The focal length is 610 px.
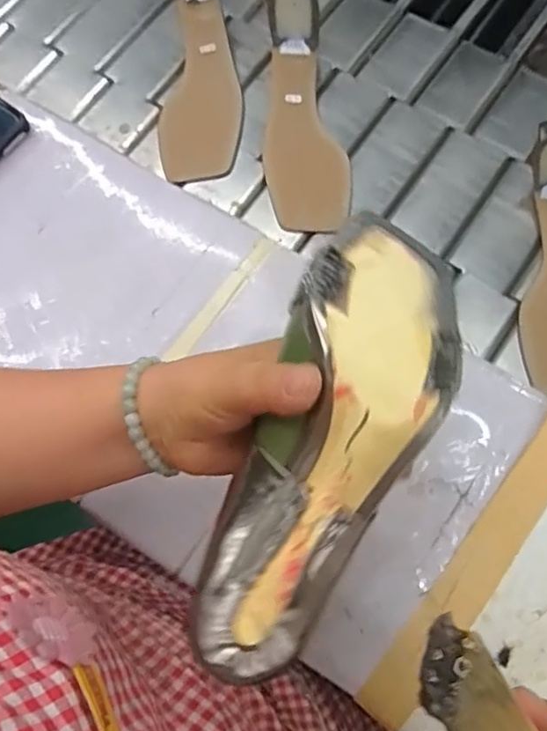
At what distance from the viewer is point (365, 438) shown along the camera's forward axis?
258 millimetres

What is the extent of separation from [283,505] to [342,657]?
0.181 meters

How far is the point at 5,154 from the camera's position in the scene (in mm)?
549

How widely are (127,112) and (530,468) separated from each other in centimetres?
49.1

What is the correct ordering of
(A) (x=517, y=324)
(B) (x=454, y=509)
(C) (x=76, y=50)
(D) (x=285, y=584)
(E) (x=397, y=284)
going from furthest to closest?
1. (C) (x=76, y=50)
2. (A) (x=517, y=324)
3. (B) (x=454, y=509)
4. (E) (x=397, y=284)
5. (D) (x=285, y=584)

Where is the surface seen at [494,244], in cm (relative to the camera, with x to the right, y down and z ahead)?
(19.7, -10.4, 52.8)

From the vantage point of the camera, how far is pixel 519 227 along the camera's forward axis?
0.531 meters

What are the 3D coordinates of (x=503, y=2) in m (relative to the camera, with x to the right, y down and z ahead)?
(0.333, -0.512, 0.887)

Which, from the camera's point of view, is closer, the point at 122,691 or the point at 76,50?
the point at 122,691

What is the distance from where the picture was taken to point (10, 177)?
53.9cm

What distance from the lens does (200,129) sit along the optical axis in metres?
0.598

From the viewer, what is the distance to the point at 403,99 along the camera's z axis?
23.42 inches

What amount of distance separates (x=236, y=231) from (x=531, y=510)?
32.5 cm

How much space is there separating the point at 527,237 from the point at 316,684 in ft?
1.336

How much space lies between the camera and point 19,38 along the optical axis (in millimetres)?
670

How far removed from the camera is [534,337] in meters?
0.489

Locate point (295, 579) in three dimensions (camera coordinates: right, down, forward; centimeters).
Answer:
(1.1, 9.5, 26.0)

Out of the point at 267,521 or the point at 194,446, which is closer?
the point at 267,521

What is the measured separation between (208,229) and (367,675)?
370mm

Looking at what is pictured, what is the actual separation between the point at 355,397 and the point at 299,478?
44 mm

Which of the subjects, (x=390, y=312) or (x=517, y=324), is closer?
(x=390, y=312)

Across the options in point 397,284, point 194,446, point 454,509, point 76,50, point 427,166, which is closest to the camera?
point 397,284

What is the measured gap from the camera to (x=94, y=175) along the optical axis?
534mm
